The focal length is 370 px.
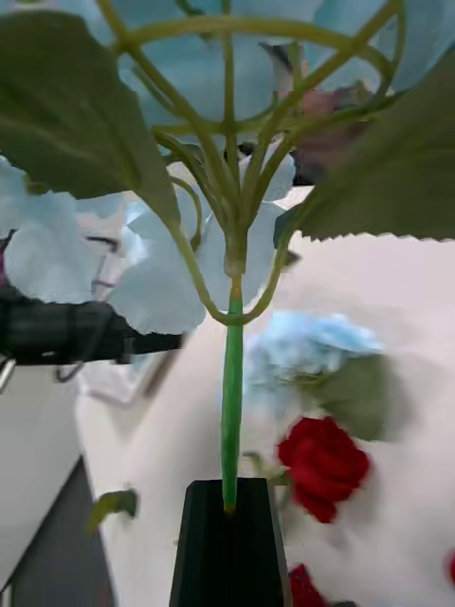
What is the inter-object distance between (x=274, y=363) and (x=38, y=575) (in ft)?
9.453

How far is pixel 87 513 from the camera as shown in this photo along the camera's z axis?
2.290 metres

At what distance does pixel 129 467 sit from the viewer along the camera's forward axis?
2.275 ft

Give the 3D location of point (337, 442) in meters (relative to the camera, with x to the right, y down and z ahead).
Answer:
(0.109, 0.130, 0.351)

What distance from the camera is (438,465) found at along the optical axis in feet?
1.030

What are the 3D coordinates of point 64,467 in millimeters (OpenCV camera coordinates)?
(-1121, 1154, 2627)

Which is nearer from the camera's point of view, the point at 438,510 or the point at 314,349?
the point at 438,510

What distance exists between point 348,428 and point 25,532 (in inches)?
119.87

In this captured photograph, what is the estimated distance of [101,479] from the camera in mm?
753

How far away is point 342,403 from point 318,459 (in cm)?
8.3

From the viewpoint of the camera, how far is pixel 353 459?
34.1 cm

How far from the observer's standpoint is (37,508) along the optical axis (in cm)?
258.8

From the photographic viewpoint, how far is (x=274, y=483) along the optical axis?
37.6 cm

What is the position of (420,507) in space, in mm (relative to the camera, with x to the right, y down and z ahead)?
(166, 171, 310)

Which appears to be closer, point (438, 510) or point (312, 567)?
point (438, 510)

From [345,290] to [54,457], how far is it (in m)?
2.688

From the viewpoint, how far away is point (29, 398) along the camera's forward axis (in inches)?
92.67

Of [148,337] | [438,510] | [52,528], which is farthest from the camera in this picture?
[52,528]

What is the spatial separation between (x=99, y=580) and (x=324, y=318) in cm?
218.3

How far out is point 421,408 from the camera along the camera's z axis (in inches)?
13.65

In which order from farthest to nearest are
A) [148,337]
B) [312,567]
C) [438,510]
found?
[148,337]
[312,567]
[438,510]

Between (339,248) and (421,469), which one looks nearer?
(421,469)

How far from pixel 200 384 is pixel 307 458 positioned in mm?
317
